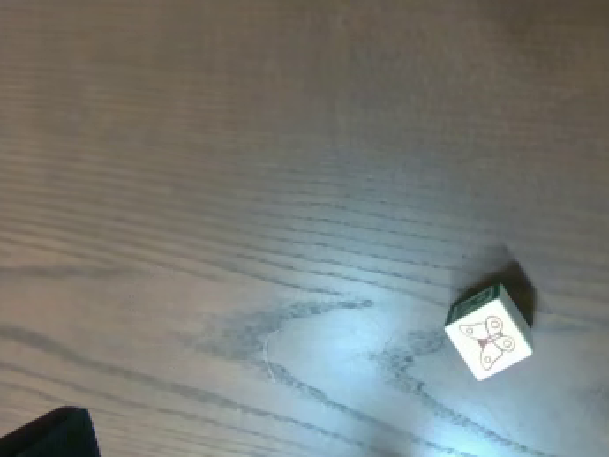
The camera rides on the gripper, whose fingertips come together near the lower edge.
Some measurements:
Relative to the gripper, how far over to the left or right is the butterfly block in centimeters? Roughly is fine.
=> 6 cm right
